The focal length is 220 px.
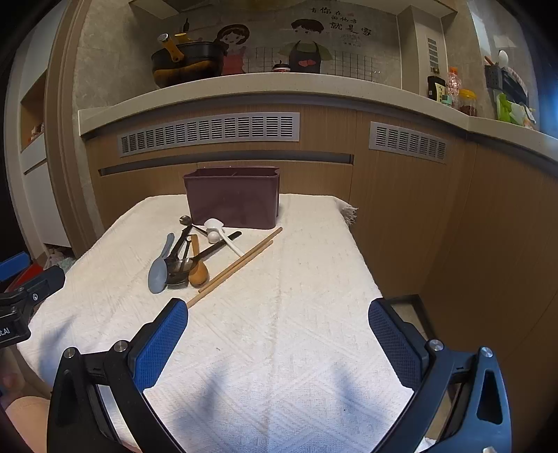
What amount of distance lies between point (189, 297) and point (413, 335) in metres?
0.253

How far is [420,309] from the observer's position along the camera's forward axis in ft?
2.449

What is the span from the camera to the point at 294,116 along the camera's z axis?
48.6cm

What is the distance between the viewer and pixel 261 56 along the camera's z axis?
800 millimetres

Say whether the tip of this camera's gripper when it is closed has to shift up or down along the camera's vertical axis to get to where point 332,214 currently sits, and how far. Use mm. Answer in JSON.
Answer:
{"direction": "up", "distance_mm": 85}

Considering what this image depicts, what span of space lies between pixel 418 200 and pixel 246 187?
0.540 m

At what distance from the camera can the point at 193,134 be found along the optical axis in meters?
0.517

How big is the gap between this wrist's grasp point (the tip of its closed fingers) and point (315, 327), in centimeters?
11.7

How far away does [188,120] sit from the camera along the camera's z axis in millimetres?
496

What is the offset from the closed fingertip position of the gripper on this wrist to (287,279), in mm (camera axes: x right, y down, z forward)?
(11, 22, 159)

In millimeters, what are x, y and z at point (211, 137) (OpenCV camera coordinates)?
(-180, -268, 522)

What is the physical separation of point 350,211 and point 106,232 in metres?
0.651

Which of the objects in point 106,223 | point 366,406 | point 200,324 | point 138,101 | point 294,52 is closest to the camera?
point 366,406

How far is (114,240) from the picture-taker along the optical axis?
1.195 feet

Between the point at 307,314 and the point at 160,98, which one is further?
the point at 160,98

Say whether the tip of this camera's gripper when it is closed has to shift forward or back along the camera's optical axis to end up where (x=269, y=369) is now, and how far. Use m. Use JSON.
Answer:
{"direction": "forward", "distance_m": 0.045}

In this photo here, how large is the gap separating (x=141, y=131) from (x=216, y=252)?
0.501 m

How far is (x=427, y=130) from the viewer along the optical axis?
0.460 m

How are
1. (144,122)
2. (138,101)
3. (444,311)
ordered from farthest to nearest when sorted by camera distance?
(444,311) > (144,122) > (138,101)

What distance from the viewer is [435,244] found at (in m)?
0.644

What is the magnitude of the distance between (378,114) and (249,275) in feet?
1.700

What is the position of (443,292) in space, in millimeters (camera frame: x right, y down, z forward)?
(620, 212, 606)

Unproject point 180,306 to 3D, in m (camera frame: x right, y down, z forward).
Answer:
(-0.051, 0.036, 0.099)

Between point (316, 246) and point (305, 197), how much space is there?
0.233 meters

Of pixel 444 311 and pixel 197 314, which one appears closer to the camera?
pixel 197 314

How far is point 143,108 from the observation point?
0.447m

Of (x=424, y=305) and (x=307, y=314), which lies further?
(x=424, y=305)
